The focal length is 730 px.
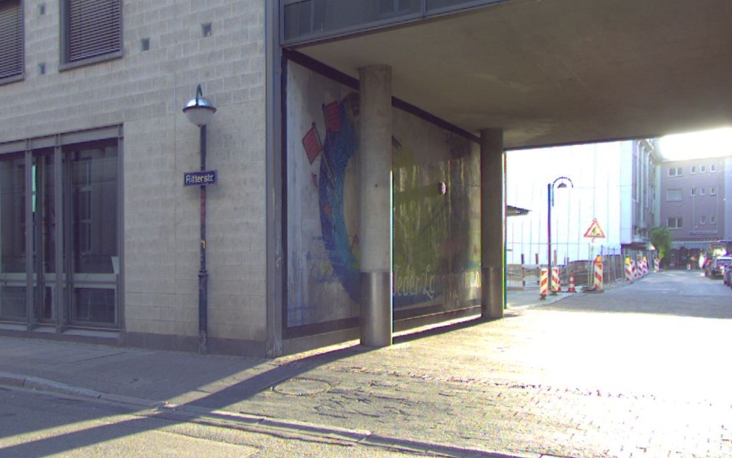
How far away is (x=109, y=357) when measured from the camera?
971 centimetres

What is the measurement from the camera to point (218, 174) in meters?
10.1

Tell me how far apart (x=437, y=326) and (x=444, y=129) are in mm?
4339

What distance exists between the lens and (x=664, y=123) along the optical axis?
18782 mm

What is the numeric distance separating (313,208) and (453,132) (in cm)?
671

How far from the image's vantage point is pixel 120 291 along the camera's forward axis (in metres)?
11.2

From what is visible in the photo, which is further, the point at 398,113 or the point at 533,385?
the point at 398,113

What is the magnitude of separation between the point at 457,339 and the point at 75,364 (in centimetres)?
604

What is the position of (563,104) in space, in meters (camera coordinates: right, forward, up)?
(3.86, 15.90, 2.38)

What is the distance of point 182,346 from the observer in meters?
10.6

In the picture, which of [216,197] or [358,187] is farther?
[358,187]

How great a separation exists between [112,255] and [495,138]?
9.47m

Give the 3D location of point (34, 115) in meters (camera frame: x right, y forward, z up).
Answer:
(-5.76, 12.12, 1.95)

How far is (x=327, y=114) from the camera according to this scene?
1148 cm

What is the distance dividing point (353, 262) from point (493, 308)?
6.35 meters

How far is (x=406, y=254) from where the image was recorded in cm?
1432

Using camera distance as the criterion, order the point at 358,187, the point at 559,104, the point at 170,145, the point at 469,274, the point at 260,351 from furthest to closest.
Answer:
the point at 469,274
the point at 559,104
the point at 358,187
the point at 170,145
the point at 260,351

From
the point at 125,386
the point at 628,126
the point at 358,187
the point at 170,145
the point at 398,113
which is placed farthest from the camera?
the point at 628,126

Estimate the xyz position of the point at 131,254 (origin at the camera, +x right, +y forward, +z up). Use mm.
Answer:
(-3662, 11087, -368)

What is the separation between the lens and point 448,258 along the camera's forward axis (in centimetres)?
1651

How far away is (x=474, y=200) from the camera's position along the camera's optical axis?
18.3m

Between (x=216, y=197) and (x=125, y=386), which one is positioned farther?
(x=216, y=197)

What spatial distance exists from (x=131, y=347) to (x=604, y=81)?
9.29 metres
